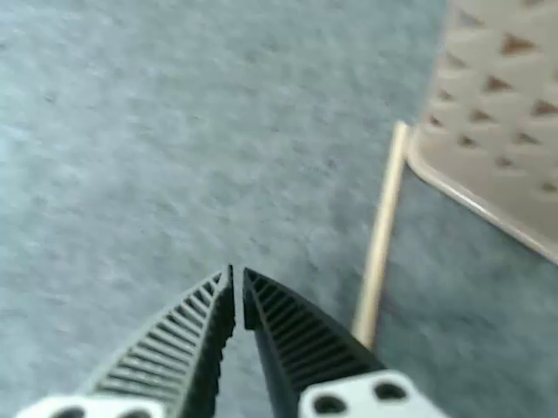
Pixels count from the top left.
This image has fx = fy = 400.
Euclidean the basket wall located at [497, 122]–point [467, 16] ... 3.3 centimetres.
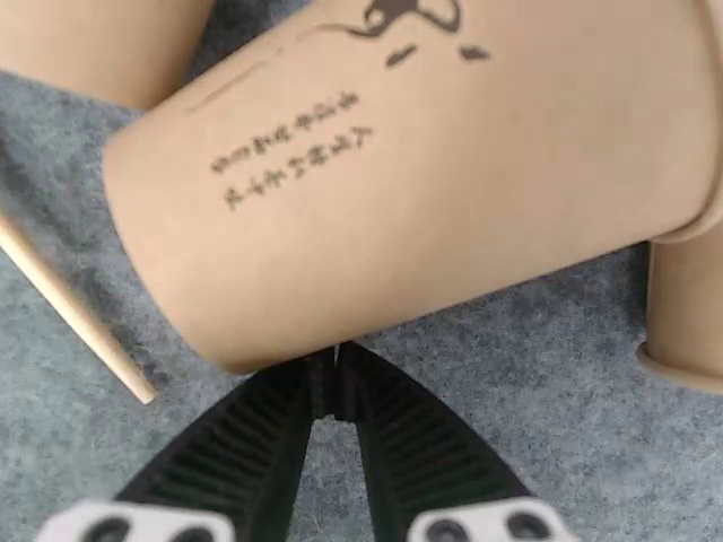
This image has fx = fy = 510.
Euclidean point [445, 470]–the paper cup located at [418, 169] ... 4.9 centimetres.
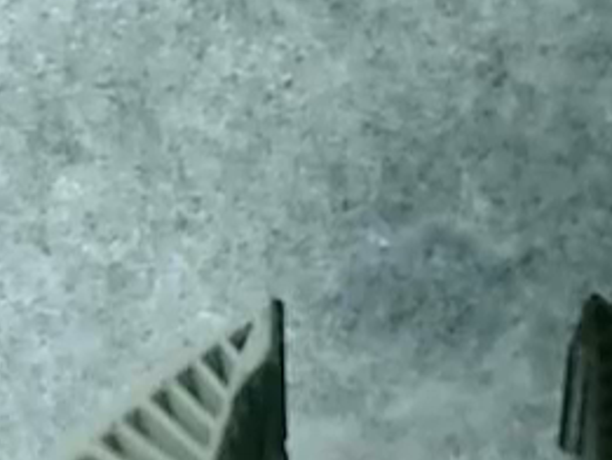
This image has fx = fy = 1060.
Euclidean point [411, 249]–point [439, 221] ... 0.5 centimetres.
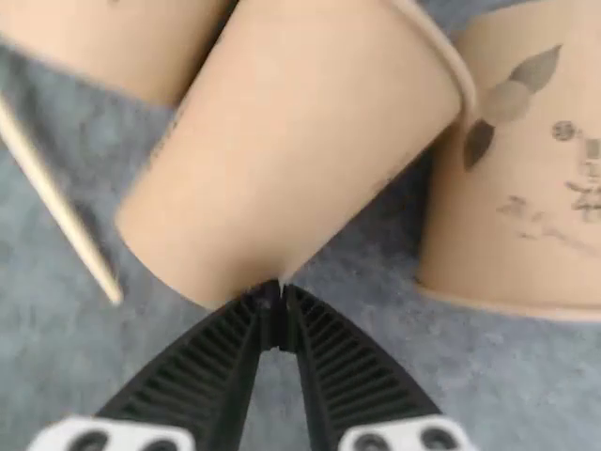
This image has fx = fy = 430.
Euclidean the grey mat located at [56, 357]–the printed cup located at [526, 187] ... 16.1 centimetres.
